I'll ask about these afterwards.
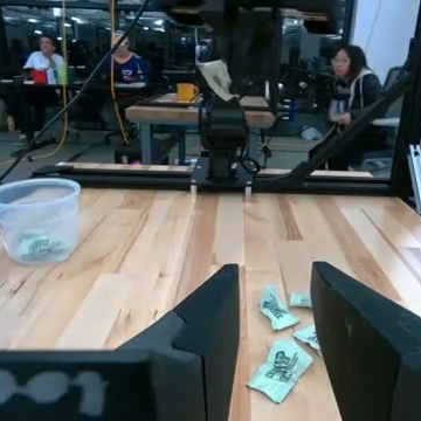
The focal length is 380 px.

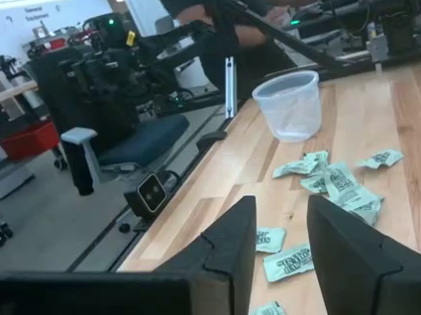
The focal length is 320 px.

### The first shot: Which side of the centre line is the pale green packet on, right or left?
right

